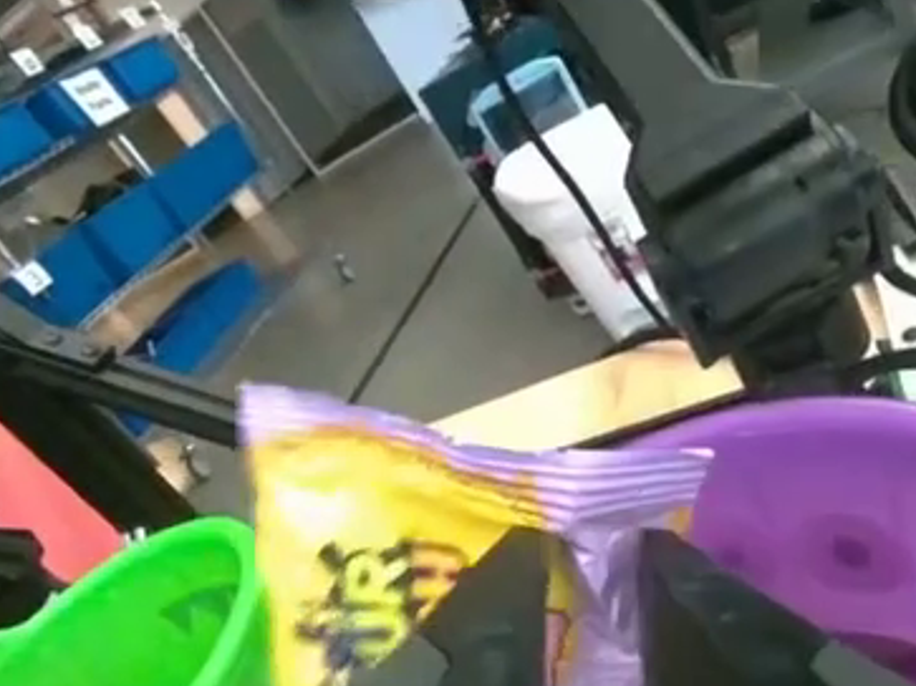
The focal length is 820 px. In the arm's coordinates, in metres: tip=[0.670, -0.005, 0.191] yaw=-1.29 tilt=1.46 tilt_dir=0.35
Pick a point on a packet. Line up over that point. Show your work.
Packet: pixel (384, 503)
Spot straight below the gripper: (600, 558)
Offset right in the image: about -0.021 m
Offset up in the image: about 0.003 m
Image right, in the arm's axes = (cos(yaw), sin(yaw)) = (cos(-1.29), sin(-1.29)) = (0.277, -0.961)
Image up, in the arm's axes = (-sin(yaw), cos(yaw)) = (0.961, 0.277)
Move = offset right * image right + offset up * image up = -0.021 * (0.277, -0.961) + 0.003 * (0.961, 0.277) = (-0.003, 0.021) m
Goal = tip + move = (0.670, -0.005) + (-0.003, 0.021) = (0.667, 0.016) m
Length of the move = sqrt((-0.003)^2 + 0.021^2) = 0.021 m
Lined up before moving (within 0.02 m)? 0.021 >= 0.02, so no
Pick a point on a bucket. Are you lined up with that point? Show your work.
Bucket: pixel (140, 656)
Spot straight below the gripper: (600, 558)
Offset right in the image: about -0.242 m
Offset up in the image: about 0.170 m (measured in the arm's xy plane; from this camera angle, the point appears below the landing spot)
Image right, in the arm's axes = (cos(yaw), sin(yaw)) = (cos(-1.29), sin(-1.29)) = (0.277, -0.961)
Image up, in the arm's axes = (-sin(yaw), cos(yaw)) = (0.961, 0.277)
Move = offset right * image right + offset up * image up = -0.242 * (0.277, -0.961) + 0.170 * (0.961, 0.277) = (0.096, 0.280) m
Goal = tip + move = (0.670, -0.005) + (0.096, 0.280) = (0.766, 0.275) m
Length of the move = sqrt(0.096^2 + 0.280^2) = 0.296 m
Lined up (within 0.02 m)? 0.296 >= 0.02, so no
